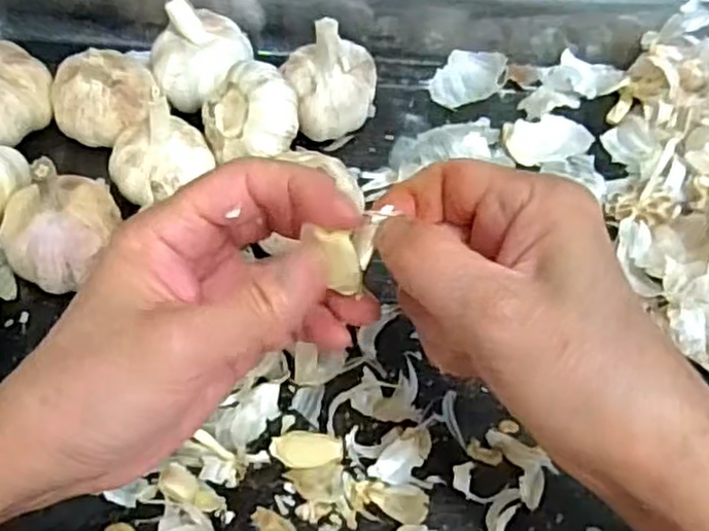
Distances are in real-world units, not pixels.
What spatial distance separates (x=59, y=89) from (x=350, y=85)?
0.515ft

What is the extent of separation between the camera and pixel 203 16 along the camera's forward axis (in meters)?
0.410

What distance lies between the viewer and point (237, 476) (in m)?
0.313

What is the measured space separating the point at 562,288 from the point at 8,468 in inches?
6.79

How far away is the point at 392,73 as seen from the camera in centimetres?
44.3

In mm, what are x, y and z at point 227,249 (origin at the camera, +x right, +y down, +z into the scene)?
(-46, -5, 256)

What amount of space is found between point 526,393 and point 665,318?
19.6 centimetres

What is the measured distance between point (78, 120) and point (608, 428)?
0.311 metres

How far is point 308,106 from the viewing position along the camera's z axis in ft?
1.295

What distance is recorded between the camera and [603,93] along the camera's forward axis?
1.436ft

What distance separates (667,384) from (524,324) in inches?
1.69

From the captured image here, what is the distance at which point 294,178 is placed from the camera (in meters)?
0.226

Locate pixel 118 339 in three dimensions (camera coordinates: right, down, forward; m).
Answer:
(-0.069, 0.022, 0.205)

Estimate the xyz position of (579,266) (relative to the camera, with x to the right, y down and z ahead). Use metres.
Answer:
(0.064, 0.001, 0.209)

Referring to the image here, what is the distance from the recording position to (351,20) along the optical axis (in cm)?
45.5

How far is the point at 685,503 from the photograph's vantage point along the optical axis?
19.8cm

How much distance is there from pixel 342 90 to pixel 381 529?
0.228m

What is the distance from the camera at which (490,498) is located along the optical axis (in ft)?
1.027
